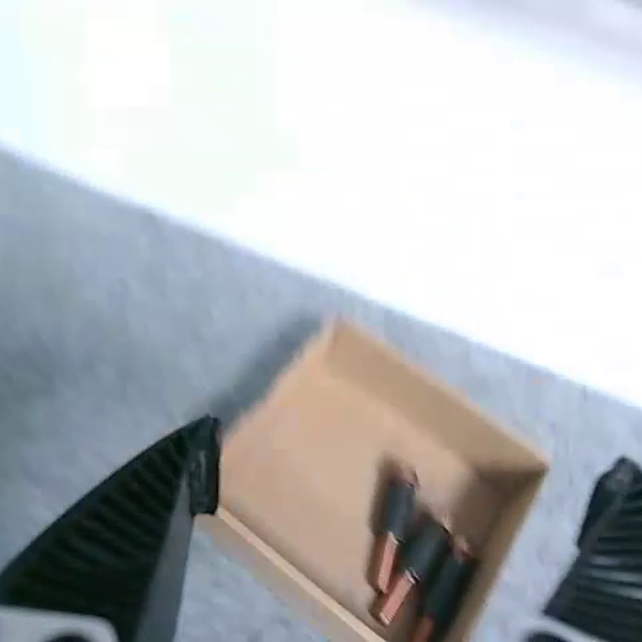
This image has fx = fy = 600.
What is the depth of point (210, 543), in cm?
35.6
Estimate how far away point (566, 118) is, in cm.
33.1
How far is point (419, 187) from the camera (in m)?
0.398
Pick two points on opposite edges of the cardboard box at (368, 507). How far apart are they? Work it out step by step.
Real size ≈ 15.9 cm
Edge pixels: (295, 608), (453, 392)
Apparent size = √((453 - 295)² + (608 - 392)²) = 268 px
